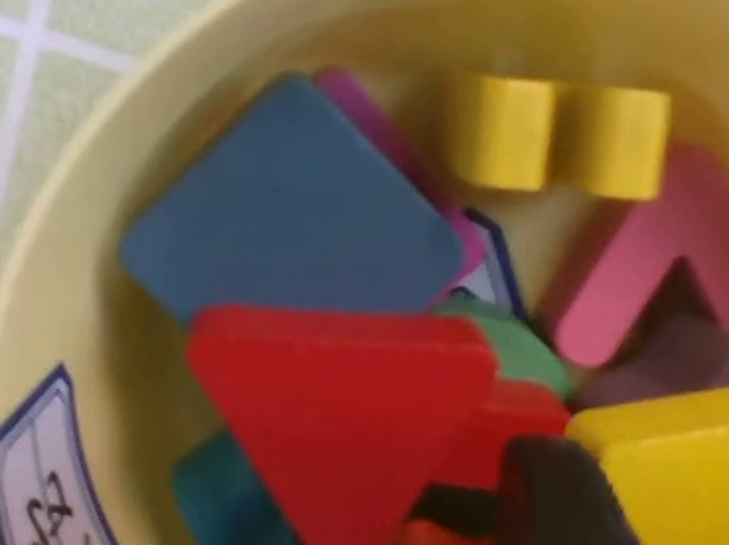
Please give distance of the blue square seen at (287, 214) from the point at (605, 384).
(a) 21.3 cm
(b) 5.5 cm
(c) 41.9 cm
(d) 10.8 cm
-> (b) 5.5 cm
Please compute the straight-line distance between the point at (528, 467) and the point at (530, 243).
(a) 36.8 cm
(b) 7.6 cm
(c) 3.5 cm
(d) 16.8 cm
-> (b) 7.6 cm
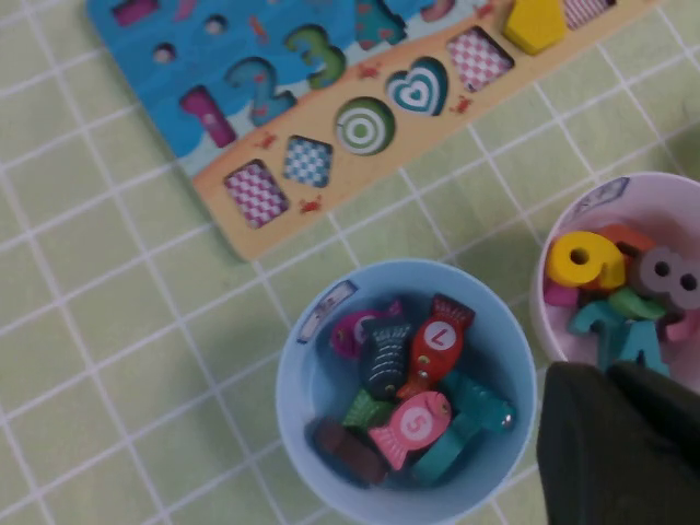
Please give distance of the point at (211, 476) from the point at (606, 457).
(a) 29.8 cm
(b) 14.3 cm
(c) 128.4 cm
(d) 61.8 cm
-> (a) 29.8 cm
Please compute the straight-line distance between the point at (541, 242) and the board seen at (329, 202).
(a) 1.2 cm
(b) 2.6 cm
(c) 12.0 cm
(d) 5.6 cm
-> (c) 12.0 cm
